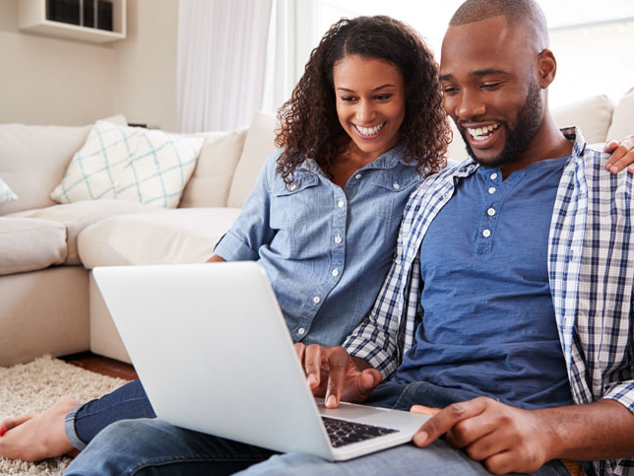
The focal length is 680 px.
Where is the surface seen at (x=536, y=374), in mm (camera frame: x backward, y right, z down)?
(-924, 299, 185)

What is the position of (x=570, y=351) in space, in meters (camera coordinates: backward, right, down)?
(-0.90, 0.34, 0.15)

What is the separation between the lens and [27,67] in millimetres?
3857

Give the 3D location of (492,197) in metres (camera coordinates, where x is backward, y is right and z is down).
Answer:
(-1.06, 0.28, -0.06)

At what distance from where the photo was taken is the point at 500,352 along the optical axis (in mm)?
943

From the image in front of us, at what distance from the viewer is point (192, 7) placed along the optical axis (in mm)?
3664

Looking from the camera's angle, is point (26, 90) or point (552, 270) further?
point (26, 90)

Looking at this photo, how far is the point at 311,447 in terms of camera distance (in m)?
0.70

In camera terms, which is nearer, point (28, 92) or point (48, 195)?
point (48, 195)

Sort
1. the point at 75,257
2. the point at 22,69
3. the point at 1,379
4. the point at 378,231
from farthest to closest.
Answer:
the point at 22,69
the point at 75,257
the point at 1,379
the point at 378,231

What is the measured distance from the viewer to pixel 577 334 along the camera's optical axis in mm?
915

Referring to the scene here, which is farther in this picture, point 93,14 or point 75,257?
point 93,14

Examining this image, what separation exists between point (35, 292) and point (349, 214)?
1404 millimetres

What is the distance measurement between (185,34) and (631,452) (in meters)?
3.39

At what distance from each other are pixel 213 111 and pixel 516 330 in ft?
9.36

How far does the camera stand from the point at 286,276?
128 centimetres

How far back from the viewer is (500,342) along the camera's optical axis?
0.96m

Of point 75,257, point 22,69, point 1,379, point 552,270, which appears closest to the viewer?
point 552,270

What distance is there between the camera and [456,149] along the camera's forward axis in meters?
2.01

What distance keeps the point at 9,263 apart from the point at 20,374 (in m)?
0.35

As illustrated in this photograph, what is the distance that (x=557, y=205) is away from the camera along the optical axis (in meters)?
0.98

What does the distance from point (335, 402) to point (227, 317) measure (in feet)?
0.92

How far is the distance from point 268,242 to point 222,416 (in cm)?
66
